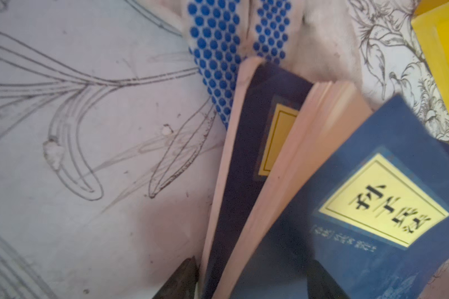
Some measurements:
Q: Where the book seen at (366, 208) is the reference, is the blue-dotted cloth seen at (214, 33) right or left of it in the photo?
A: left
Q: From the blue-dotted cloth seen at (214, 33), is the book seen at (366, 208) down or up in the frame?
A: down
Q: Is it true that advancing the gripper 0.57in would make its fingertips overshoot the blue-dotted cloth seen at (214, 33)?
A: no
